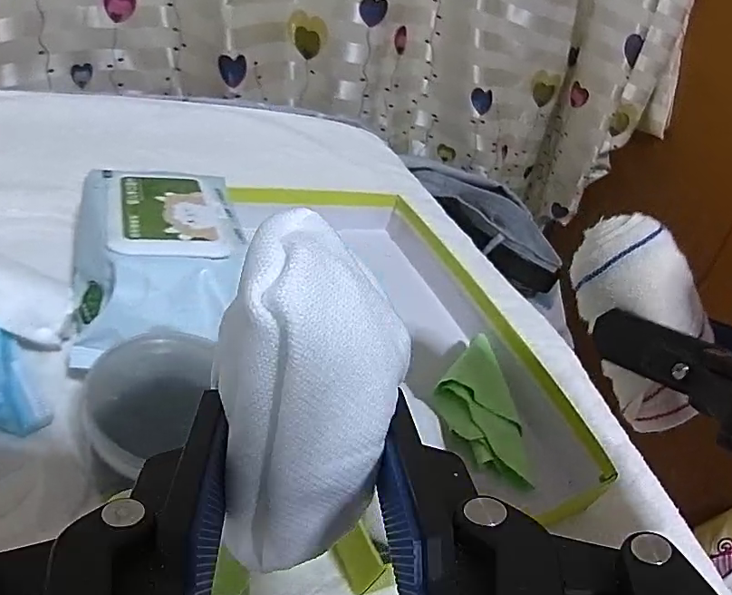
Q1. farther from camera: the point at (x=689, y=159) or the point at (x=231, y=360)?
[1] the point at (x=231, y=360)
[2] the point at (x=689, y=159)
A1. [2]

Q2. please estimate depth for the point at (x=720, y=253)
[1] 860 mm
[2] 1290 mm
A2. [1]

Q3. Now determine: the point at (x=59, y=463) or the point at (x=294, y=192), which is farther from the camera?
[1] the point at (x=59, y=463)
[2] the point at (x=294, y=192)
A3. [2]

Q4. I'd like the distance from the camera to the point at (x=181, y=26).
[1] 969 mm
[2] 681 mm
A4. [2]

